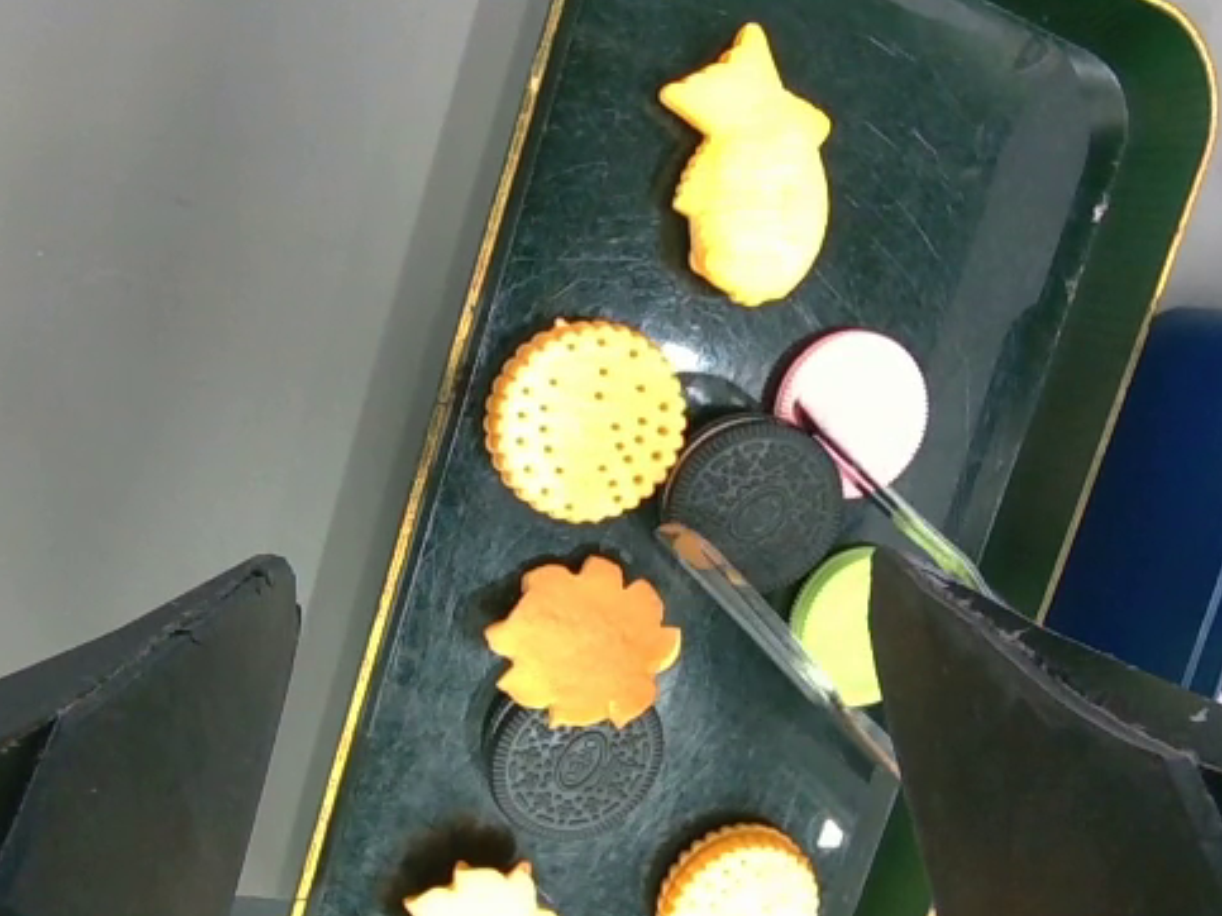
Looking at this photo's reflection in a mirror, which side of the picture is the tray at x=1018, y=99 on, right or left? left
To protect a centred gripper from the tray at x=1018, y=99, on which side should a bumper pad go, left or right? right
